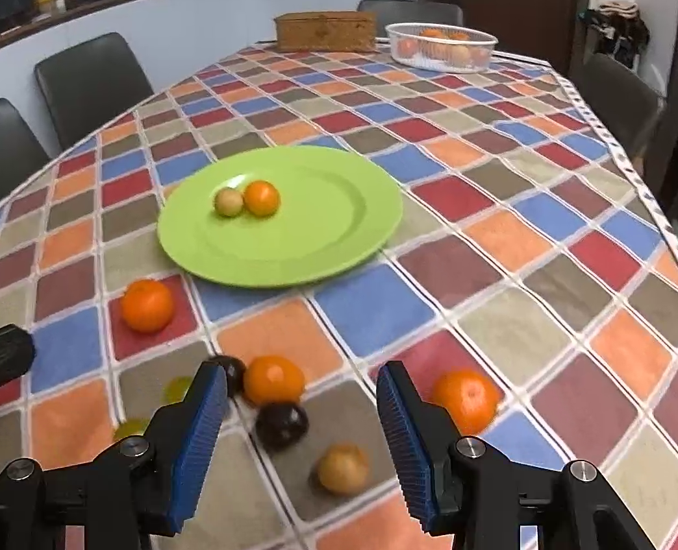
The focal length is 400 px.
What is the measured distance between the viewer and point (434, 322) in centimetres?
27.6

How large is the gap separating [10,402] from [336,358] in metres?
0.25

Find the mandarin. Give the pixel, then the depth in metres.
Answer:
(466, 400), 0.196 metres

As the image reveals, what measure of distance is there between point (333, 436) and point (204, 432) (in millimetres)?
142

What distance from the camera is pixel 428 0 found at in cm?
177.1

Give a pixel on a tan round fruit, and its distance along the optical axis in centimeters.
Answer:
[343,469], 18.0 centimeters

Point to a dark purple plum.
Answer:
(281, 426)

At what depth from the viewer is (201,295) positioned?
0.971ft

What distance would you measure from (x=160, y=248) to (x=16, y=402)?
18.9 centimetres

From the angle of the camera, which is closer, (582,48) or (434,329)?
(434,329)

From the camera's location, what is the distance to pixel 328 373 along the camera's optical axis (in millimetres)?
247

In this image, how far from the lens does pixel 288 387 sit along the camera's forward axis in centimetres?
21.4

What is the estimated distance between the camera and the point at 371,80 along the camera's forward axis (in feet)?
2.31

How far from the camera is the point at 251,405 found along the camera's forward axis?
9.00 inches

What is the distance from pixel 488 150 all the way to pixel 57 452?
542 millimetres

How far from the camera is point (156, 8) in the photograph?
1.17 meters

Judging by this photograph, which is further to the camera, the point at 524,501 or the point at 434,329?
the point at 434,329

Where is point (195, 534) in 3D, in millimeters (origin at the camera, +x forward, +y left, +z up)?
(168, 71, -137)

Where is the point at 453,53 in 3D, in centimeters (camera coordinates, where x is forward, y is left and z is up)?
(75.1, -26.0, 47.6)
